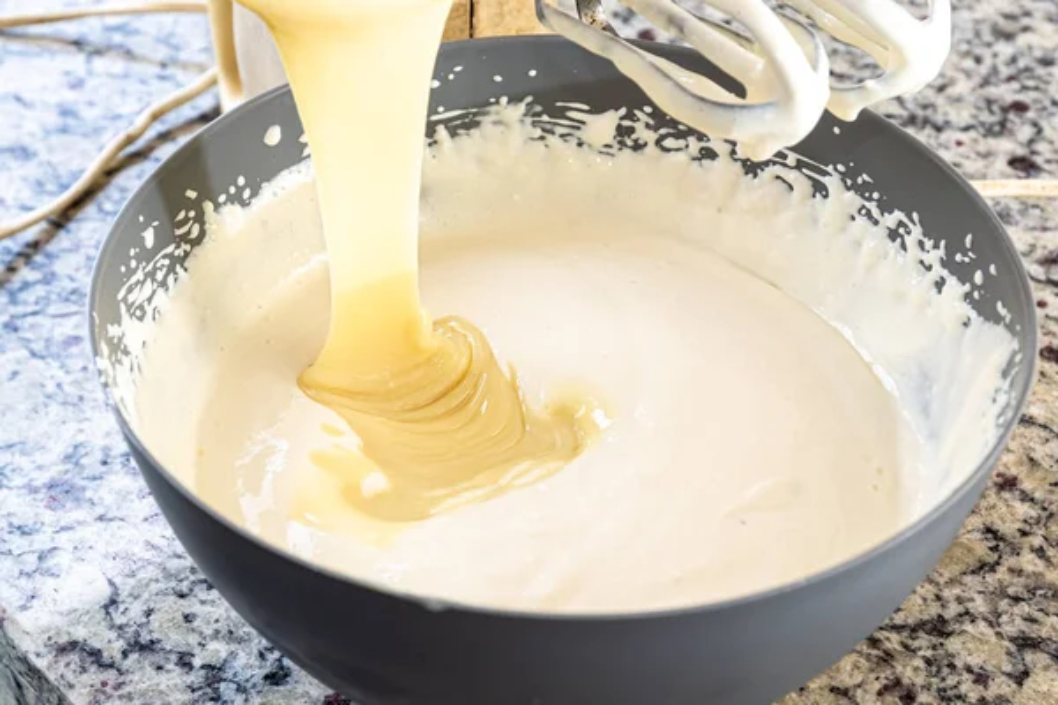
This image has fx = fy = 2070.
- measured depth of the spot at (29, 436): 69.5cm
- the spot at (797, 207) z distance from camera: 76.2cm
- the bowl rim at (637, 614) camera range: 51.3cm
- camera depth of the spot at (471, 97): 75.3cm
